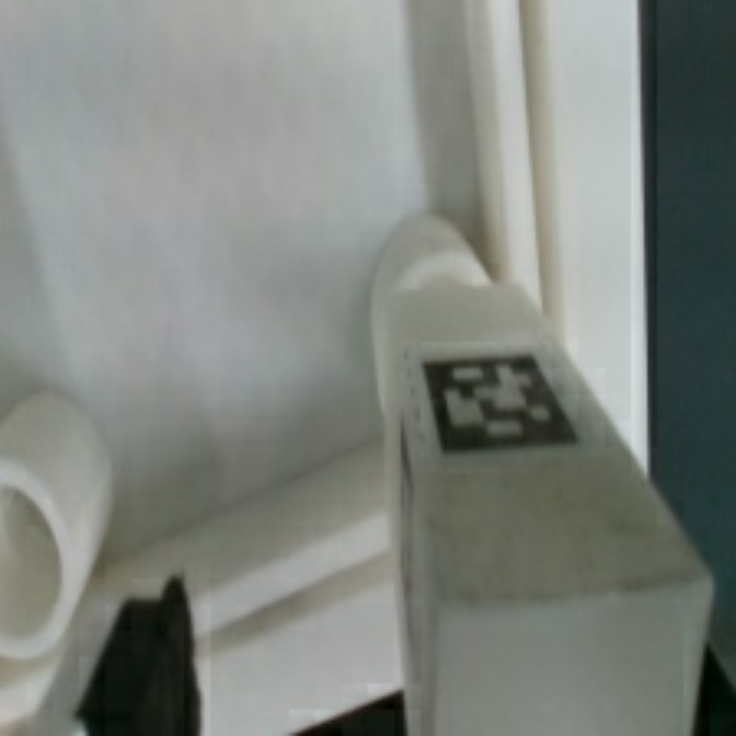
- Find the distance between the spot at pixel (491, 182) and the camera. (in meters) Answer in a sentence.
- The estimated depth of the spot at pixel (491, 182) from the camera is 0.141 meters.
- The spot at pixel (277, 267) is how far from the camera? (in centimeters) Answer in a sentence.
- The spot at pixel (277, 267) appears at a camera distance of 15.1 centimeters.
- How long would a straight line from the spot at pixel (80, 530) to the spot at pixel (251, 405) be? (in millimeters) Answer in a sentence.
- A straight line from the spot at pixel (80, 530) to the spot at pixel (251, 405) would be 49 millimeters long.
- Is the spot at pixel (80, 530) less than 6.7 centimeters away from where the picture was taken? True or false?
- False.
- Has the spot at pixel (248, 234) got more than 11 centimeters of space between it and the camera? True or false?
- True.
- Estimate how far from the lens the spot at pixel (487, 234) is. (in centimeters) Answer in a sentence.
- From the lens, the spot at pixel (487, 234) is about 14.9 centimeters away.
